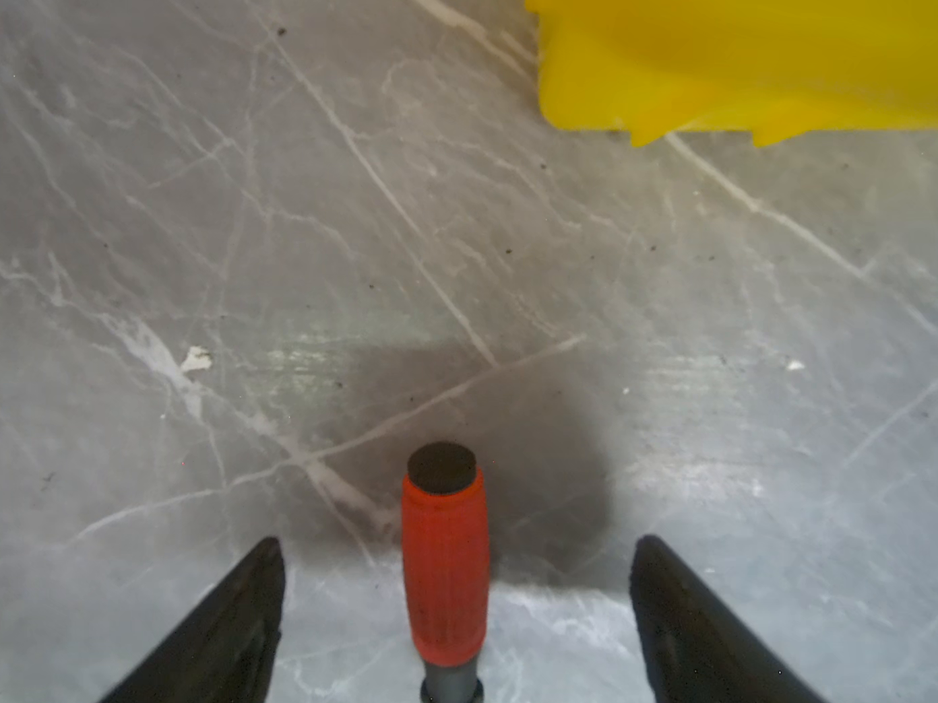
finger alignment to the screwdriver located at 445,566: left: 0.3 centimetres / up: 0.0 centimetres
